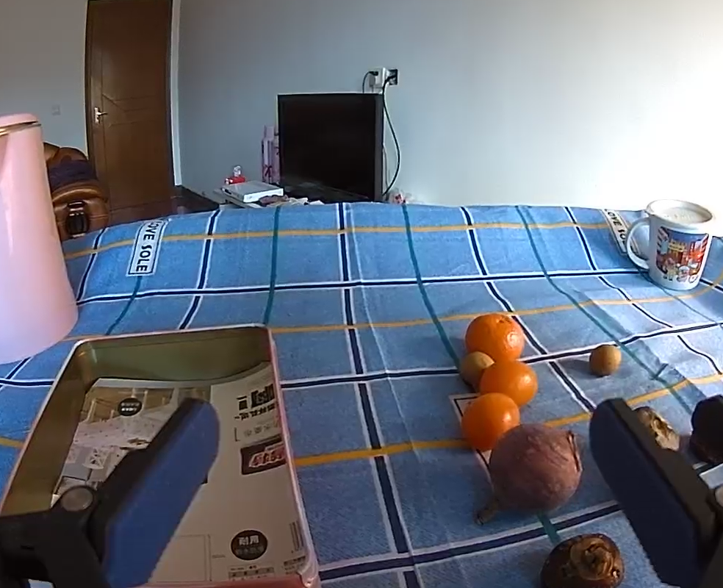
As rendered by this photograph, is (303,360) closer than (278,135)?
Yes

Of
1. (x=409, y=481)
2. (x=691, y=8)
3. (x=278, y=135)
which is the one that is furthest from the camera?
(x=278, y=135)

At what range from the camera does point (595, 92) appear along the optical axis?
110.8 centimetres

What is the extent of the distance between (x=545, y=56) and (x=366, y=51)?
892 mm

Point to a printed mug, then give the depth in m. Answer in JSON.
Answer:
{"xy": [676, 242], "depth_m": 0.440}

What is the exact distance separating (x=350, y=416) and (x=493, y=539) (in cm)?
12.5

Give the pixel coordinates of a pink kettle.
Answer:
[0, 239]

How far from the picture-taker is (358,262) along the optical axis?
489mm

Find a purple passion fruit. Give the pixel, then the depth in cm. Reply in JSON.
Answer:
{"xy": [533, 467], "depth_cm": 19.1}

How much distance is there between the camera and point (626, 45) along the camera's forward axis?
97.6cm

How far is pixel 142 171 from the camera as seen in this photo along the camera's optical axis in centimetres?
396.6

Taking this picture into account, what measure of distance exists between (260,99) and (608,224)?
2.565 m

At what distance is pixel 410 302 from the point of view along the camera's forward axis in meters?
0.443

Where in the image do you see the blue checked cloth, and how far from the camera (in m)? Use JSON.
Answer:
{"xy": [378, 271], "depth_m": 0.484}

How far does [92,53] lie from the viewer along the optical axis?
3.176m

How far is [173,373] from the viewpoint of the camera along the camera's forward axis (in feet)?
1.018

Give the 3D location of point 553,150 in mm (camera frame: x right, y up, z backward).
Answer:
(608, 458, -1288)

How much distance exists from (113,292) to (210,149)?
340.1 cm

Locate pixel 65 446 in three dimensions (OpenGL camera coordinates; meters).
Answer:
(-0.193, -0.099, -0.233)

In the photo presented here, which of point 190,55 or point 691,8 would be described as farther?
point 190,55

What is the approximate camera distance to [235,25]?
269.3cm
